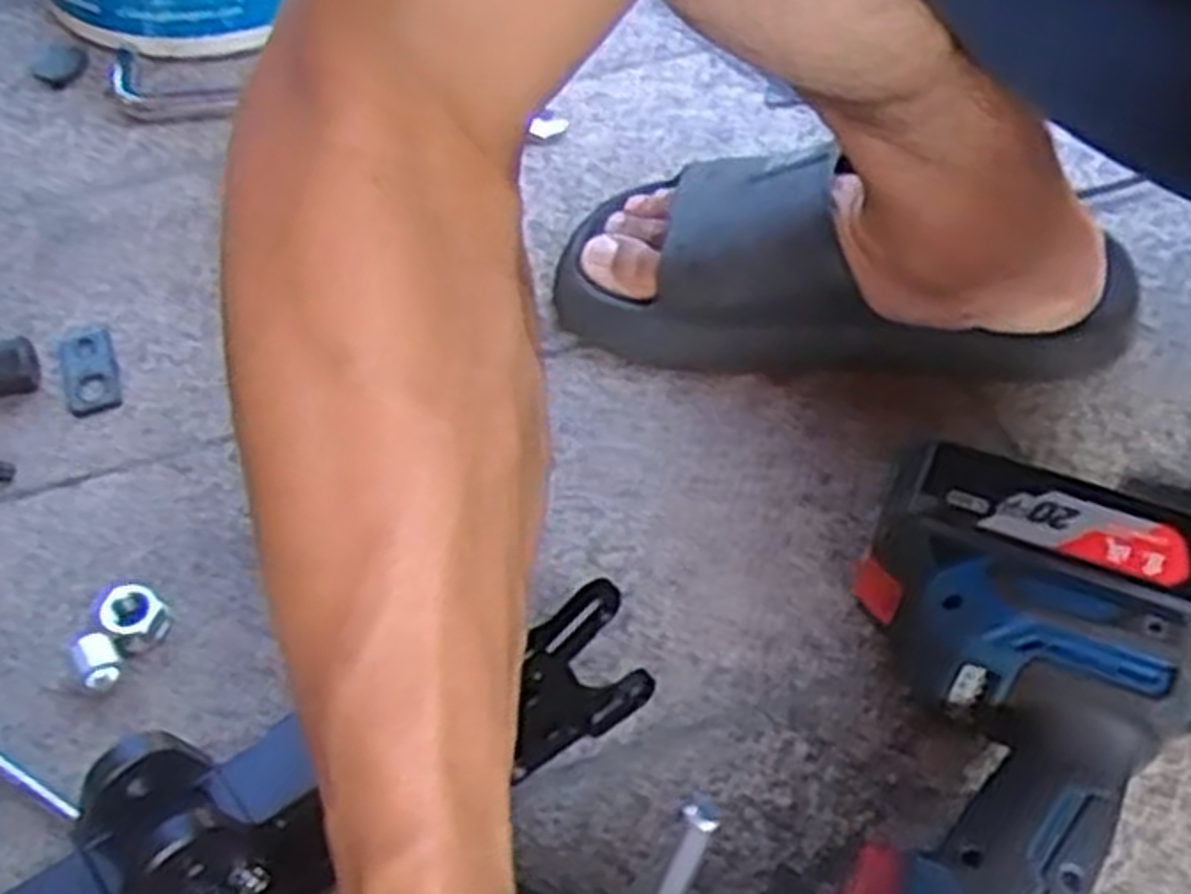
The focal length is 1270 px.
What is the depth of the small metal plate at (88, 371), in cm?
62.2
